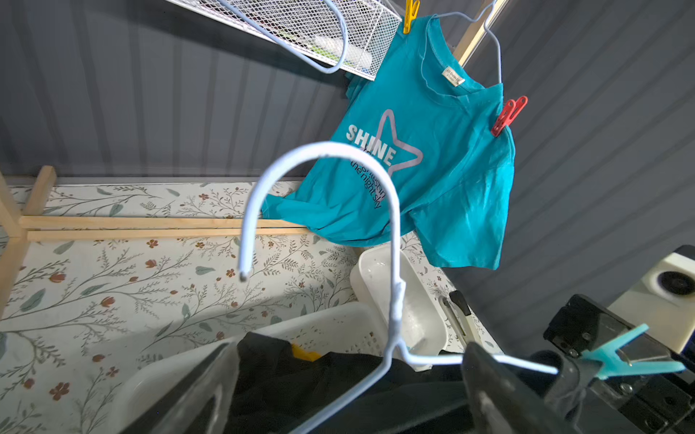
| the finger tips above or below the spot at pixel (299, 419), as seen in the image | above |
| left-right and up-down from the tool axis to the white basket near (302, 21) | 7 cm left / 17 cm up |
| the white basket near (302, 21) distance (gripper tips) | 43 cm |
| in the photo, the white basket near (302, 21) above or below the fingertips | above |
